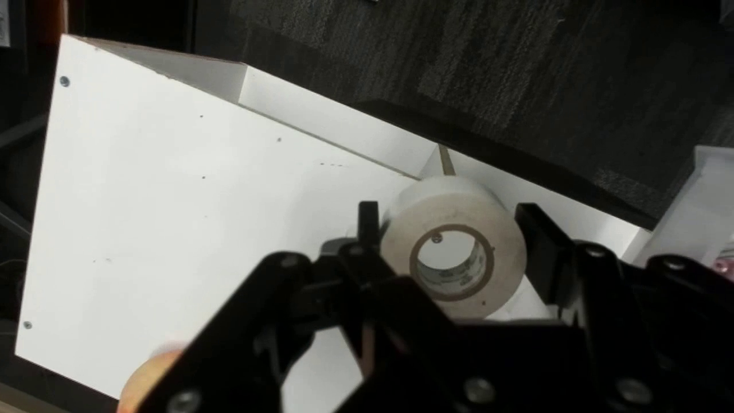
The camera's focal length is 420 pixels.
Estimate the real-world distance between the point at (237, 317) and the point at (531, 21). Give it in cm. Roughly is fine.
108
How far away does the point at (45, 214) sit from the point where this was shot (cm)? Roughly is fine.
35
Taking depth into account, what's the distance between the point at (124, 245) and the point at (272, 355) (cm)? Roughly is fine.
31
